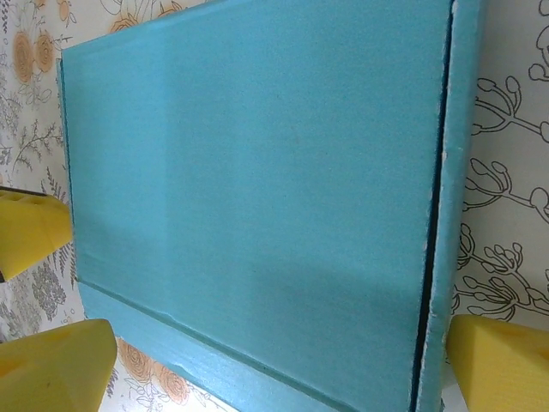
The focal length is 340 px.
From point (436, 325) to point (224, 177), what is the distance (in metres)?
0.08

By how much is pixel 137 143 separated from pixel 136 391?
0.19m

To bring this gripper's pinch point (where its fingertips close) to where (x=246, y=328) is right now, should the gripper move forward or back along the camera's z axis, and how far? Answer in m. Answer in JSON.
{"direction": "forward", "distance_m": 0.027}

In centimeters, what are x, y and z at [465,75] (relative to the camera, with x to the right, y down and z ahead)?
(4.2, -2.9, 7.4)

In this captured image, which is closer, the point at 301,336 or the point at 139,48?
the point at 301,336

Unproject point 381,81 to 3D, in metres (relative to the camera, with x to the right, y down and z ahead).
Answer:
(0.026, -0.031, 0.082)

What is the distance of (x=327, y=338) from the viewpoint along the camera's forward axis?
101 millimetres

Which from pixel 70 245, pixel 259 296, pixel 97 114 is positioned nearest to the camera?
pixel 259 296

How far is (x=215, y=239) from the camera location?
12.5 centimetres

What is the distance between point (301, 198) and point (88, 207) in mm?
137

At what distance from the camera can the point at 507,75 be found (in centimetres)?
9.2

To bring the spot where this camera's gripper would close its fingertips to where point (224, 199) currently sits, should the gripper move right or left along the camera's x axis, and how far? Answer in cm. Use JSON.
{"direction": "left", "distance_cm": 2.0}

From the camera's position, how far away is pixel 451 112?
76 mm

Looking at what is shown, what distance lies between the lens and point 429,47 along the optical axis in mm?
75

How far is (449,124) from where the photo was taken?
0.08 meters

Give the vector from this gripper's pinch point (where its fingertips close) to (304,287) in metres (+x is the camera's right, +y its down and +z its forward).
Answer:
(0.007, -0.011, 0.010)

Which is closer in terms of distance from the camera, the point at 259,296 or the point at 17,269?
the point at 259,296

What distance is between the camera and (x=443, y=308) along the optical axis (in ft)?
0.28

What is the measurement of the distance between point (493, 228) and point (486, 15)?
0.197 ft

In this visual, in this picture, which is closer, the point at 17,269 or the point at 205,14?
the point at 205,14

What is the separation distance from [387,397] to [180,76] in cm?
12.7

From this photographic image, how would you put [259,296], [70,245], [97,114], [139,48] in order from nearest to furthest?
[259,296], [139,48], [97,114], [70,245]

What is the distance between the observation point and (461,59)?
0.07 m

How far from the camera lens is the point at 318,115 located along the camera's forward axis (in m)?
0.09

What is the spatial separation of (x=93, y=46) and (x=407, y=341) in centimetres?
17.8

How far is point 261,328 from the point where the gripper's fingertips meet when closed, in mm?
25

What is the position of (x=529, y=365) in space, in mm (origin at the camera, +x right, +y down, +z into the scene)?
(50, 31, 65)
